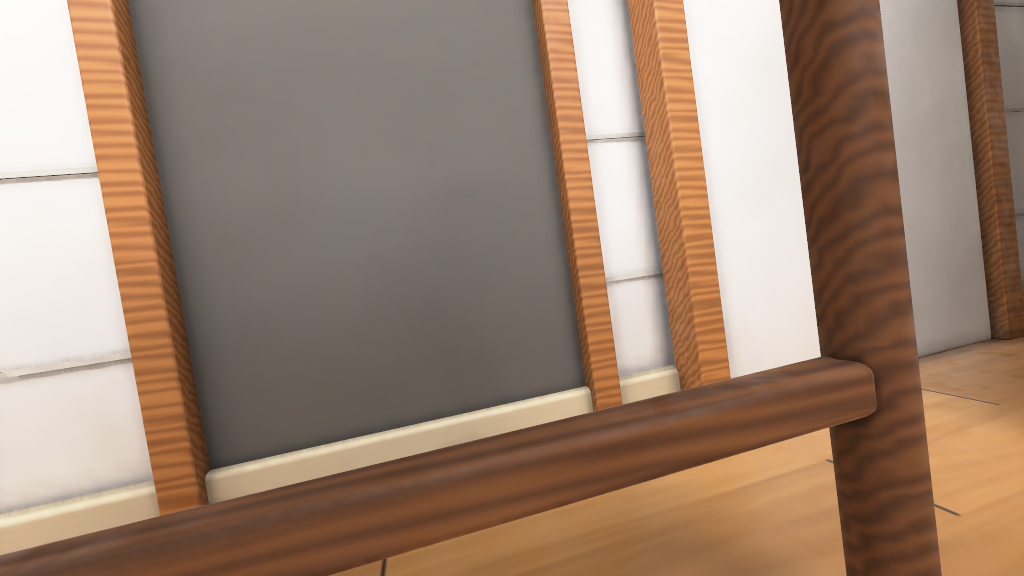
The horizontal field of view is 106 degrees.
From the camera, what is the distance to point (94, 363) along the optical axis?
0.551 m

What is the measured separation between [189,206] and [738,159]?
90.1cm

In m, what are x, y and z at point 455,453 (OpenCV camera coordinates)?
(-0.029, 0.084, 0.200)

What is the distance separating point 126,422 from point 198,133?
0.429m

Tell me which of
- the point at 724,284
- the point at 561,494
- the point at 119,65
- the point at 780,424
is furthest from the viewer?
the point at 724,284

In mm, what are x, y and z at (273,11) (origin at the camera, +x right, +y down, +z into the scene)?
(-361, -419, 596)

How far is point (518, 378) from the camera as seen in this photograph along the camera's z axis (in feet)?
2.252

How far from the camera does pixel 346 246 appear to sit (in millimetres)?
621

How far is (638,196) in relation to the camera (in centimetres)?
75.4

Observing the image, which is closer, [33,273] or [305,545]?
[305,545]

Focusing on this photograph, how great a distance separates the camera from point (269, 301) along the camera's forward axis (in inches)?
23.43

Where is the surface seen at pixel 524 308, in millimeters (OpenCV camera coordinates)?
(22, 36, 689)

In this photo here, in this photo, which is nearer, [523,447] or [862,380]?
[523,447]

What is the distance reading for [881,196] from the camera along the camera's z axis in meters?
0.236

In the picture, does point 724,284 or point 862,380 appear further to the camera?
point 724,284

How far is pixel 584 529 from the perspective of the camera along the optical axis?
0.450m

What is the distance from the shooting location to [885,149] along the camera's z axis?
237 millimetres

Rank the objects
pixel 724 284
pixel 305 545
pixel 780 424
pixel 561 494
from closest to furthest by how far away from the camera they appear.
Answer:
1. pixel 305 545
2. pixel 561 494
3. pixel 780 424
4. pixel 724 284

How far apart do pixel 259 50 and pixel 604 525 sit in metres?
0.808

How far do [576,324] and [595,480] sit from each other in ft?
1.701

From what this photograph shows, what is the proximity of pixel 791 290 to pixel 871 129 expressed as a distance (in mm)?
609

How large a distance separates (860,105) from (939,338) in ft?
3.113

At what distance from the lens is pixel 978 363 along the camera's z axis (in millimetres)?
762
